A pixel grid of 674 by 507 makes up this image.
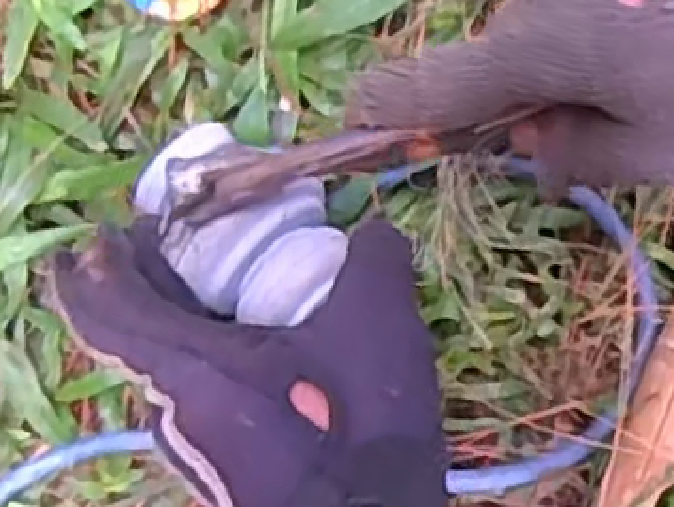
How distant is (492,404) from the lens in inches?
19.68

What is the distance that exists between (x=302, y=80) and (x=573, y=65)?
0.620ft

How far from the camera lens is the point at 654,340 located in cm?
47.2

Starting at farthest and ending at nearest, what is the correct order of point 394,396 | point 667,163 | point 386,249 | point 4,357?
point 4,357 > point 386,249 > point 394,396 > point 667,163

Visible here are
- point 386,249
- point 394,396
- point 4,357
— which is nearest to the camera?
point 394,396

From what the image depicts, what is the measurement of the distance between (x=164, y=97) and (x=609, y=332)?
0.228m

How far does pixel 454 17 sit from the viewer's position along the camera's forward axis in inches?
20.31

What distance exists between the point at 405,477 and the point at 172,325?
101 millimetres

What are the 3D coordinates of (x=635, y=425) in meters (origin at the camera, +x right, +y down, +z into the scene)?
(0.123, 0.071, 0.462)

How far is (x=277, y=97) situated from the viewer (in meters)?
0.516

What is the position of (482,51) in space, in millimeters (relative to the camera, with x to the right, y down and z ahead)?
(48, -66, 367)

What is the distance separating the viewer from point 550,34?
0.348 metres

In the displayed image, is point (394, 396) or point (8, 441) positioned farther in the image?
point (8, 441)

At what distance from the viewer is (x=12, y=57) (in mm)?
516

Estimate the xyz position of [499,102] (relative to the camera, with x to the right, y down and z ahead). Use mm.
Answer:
(55, -51, 377)

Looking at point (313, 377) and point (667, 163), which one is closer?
point (667, 163)

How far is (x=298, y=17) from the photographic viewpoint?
0.505 m

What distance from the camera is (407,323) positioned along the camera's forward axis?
41.9cm

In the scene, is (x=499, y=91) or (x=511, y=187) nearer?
(x=499, y=91)

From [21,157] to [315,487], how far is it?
218mm

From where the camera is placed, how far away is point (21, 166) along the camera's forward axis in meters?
0.511

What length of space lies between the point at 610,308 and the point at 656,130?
5.93 inches

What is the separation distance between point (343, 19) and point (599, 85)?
0.565 ft
